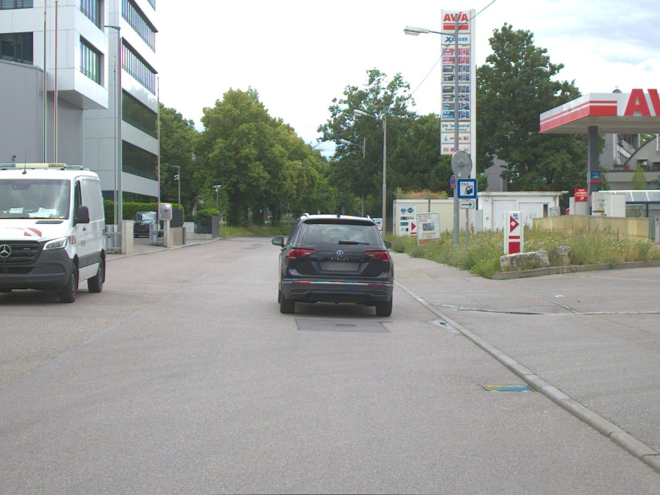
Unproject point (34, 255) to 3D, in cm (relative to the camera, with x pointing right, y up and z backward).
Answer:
(-492, -13, -2350)

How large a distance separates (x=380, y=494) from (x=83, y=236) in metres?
16.6

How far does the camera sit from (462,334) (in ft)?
64.0

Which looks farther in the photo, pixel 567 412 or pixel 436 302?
pixel 436 302

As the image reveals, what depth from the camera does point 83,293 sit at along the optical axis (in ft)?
79.9

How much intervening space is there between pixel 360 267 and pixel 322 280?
0.62 m

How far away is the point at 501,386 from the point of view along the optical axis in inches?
551

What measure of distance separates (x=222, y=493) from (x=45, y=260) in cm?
1633

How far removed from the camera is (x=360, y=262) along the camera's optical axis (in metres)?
21.6

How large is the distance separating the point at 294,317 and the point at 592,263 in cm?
1586

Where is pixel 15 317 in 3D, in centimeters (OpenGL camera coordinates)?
(-452, -99, -2028)

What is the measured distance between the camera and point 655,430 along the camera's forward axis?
10769 millimetres

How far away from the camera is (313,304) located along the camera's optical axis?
21601mm

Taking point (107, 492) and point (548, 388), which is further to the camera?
point (548, 388)

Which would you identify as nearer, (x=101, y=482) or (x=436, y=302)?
(x=101, y=482)

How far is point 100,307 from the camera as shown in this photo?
22699 millimetres

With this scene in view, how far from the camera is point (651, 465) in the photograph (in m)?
9.41

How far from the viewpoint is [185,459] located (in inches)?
358

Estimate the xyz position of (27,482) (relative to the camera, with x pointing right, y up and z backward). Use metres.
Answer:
(-1.74, -1.34, -8.12)

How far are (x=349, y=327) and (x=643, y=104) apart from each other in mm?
31673

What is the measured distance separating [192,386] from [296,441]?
3.16 m

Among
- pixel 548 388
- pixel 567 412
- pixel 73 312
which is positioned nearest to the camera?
pixel 567 412

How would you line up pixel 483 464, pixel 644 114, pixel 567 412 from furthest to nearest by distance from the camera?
pixel 644 114
pixel 567 412
pixel 483 464
